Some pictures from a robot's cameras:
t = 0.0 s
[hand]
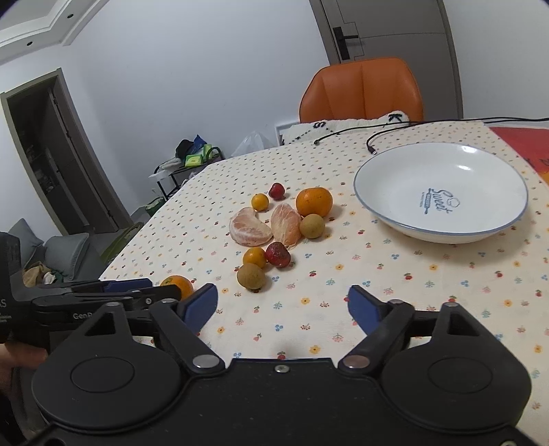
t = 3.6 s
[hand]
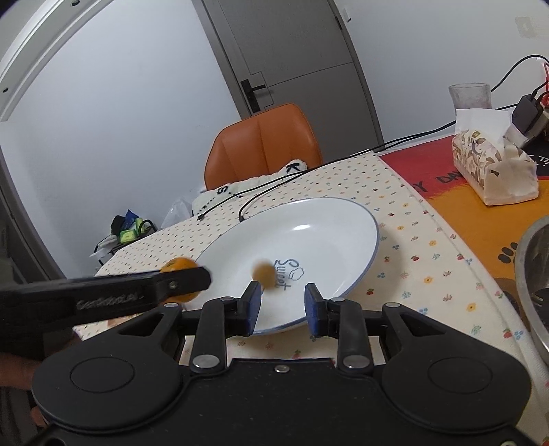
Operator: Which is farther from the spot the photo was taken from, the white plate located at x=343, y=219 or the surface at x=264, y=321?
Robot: the white plate located at x=343, y=219
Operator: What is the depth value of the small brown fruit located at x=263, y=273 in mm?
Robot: around 248 mm
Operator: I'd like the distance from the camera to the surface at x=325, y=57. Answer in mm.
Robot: around 1412 mm
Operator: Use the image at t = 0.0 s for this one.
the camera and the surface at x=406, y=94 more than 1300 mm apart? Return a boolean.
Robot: false
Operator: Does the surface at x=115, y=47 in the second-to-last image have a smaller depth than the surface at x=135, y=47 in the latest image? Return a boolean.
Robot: false
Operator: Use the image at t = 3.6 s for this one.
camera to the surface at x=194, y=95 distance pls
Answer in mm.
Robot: around 1513 mm
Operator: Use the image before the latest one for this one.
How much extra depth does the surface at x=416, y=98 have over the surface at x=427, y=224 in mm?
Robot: around 410 mm
